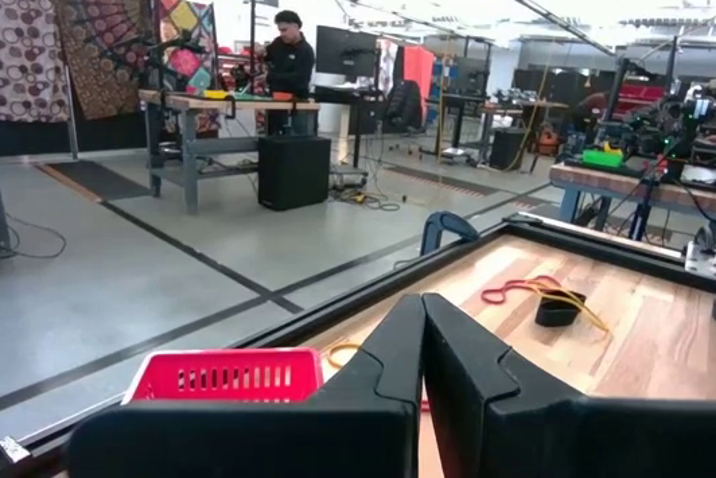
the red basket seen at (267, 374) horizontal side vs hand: left
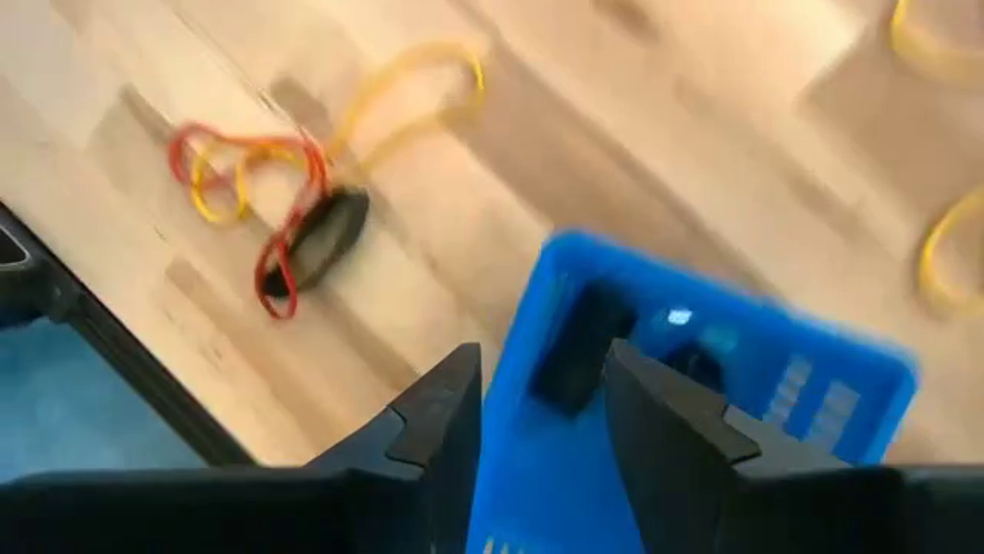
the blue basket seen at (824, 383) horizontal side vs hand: right
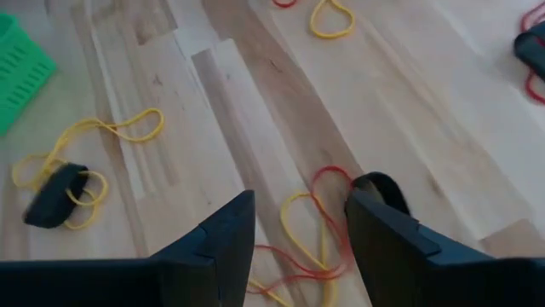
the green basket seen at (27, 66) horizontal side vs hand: left
